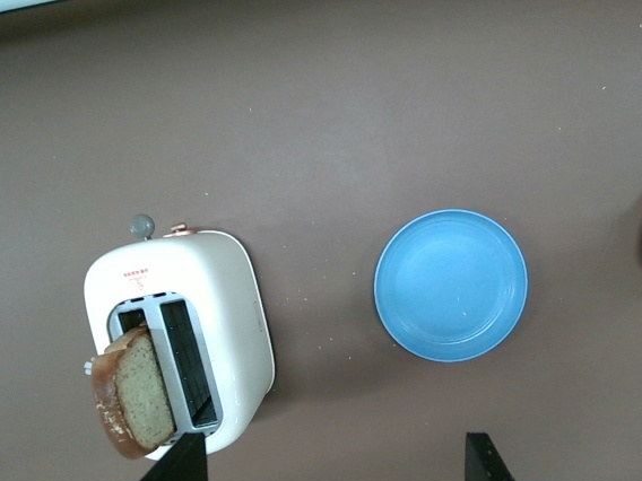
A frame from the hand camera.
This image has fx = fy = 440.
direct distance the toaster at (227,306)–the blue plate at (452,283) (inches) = 11.5
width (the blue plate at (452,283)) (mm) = 201
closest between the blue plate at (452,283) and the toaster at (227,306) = toaster
